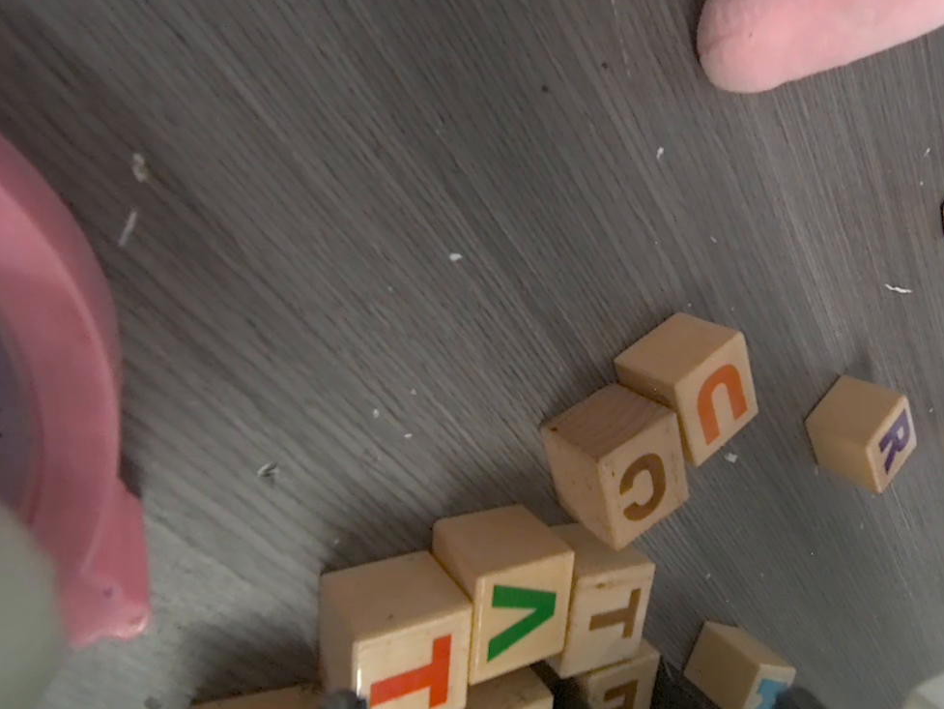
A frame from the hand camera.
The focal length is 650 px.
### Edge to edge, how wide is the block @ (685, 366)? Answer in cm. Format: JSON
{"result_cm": 3.9}

